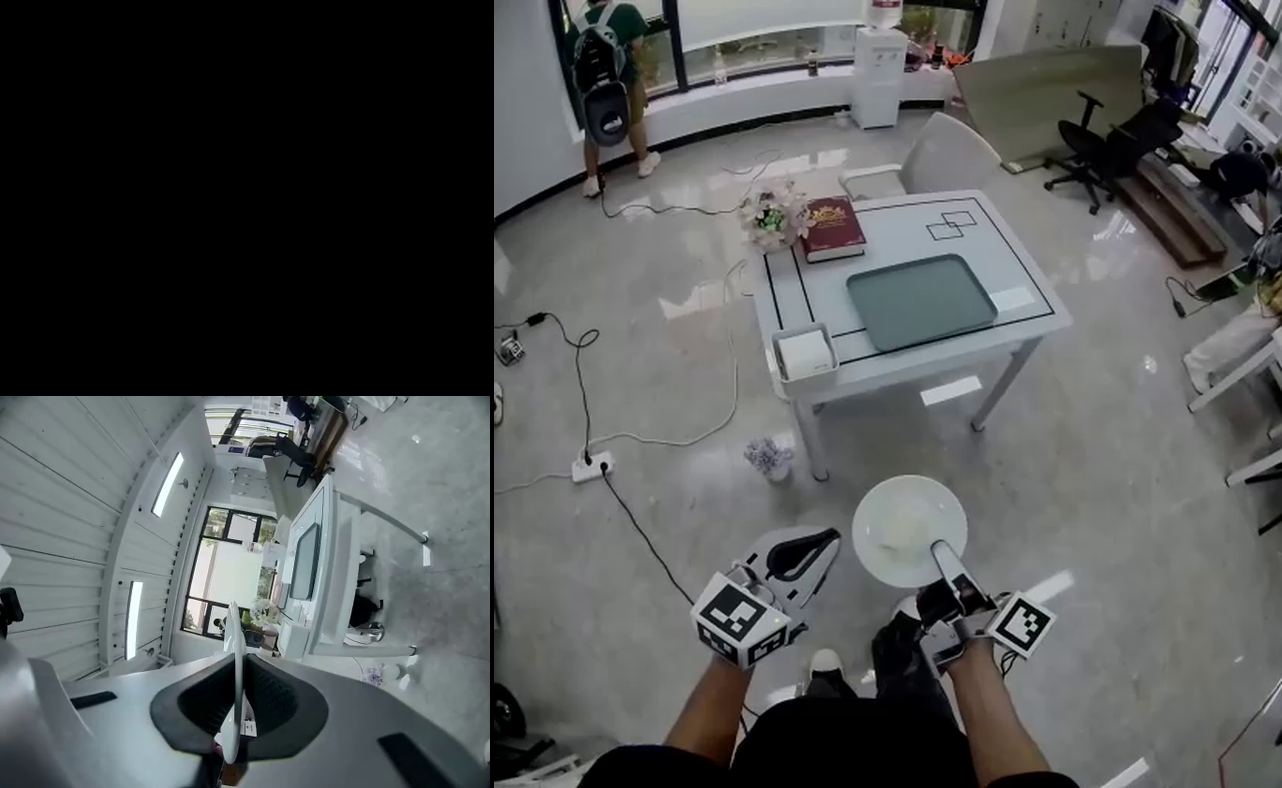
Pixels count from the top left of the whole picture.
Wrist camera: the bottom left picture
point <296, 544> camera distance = 0.8 metres
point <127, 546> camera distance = 1.7 metres
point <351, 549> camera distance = 0.6 metres
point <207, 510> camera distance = 3.7 metres
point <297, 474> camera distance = 2.4 metres
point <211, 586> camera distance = 3.7 metres
